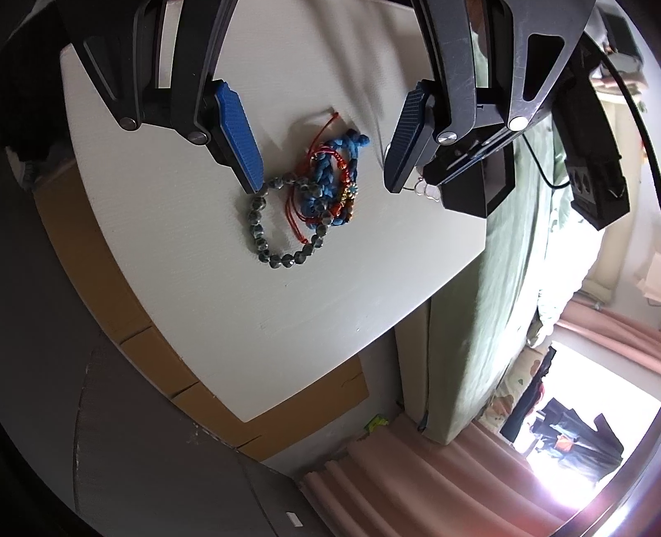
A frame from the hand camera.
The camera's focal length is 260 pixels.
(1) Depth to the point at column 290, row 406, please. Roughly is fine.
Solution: 0.92 meters
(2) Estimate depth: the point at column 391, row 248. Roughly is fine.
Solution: 0.25 meters
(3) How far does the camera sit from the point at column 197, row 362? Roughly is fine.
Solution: 0.17 meters
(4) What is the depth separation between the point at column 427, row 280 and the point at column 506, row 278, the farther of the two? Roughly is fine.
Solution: 0.23 meters
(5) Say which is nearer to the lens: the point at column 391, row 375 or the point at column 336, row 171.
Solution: the point at column 336, row 171
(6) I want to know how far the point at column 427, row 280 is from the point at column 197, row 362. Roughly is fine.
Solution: 0.27 meters
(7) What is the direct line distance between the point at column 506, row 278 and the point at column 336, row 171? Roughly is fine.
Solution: 0.57 meters
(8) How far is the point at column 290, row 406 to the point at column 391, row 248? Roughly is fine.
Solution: 0.91 meters
